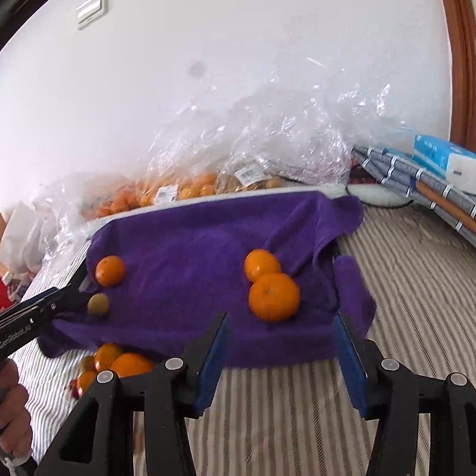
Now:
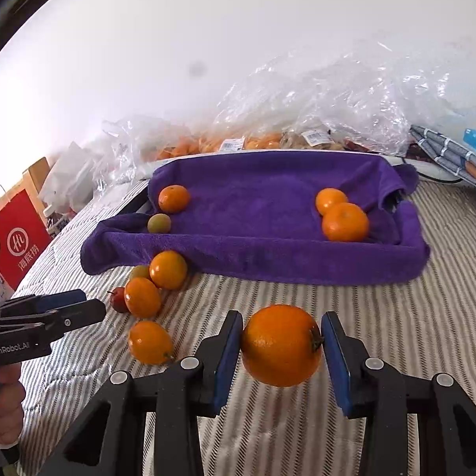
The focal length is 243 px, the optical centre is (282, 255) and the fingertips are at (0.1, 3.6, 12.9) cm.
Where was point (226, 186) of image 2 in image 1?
[158, 249]
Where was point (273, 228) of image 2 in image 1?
[203, 301]
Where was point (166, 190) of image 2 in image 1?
[101, 264]
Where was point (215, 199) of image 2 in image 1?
[148, 268]
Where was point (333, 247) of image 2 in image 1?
[255, 339]
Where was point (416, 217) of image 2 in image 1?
[356, 272]
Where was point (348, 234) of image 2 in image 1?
[277, 311]
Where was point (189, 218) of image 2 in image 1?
[125, 293]
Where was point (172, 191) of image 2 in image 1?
[106, 265]
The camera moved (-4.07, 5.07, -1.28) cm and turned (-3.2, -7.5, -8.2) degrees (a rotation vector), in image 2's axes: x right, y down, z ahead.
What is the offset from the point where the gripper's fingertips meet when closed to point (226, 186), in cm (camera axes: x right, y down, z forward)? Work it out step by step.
Same point in image 1: (158, 249)
Lens distortion: large, but it has little effect on this depth
With the camera's turn undone = (158, 249) rotated by (3.2, 7.5, 8.2) degrees = (198, 222)
Disparity in y = 222 − 186 = 36 px
Pixels from centre = 222 − 255 = -33 px
Depth = (focal length × move down − pixels from centre × move ahead) ÷ disparity = (243 × 5.07 − (-33) × (-1.28)) ÷ 36 = (1232.01 − 42.24) ÷ 36 = 1189.77 ÷ 36 = 33.0 cm
Right of the camera ≈ -8.0 cm
Down from the camera ≈ -10.0 cm
Offset = (right, down, depth) − fingertips = (-8.0, -10.0, 33.0) − (0.1, 3.6, 12.9) = (-8.1, -13.6, 20.1) cm
Between the fingers? no
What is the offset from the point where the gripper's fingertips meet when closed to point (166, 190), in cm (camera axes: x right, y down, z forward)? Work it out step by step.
Same point in image 1: (101, 264)
Lens distortion: too large to triangulate
Depth ≈ 27.6 cm
Right of the camera ≈ -14.7 cm
Down from the camera ≈ -8.3 cm
Offset = (right, down, depth) − fingertips = (-14.7, -8.3, 27.6) − (0.1, 3.6, 12.9) = (-14.8, -11.9, 14.7) cm
Between the fingers? no
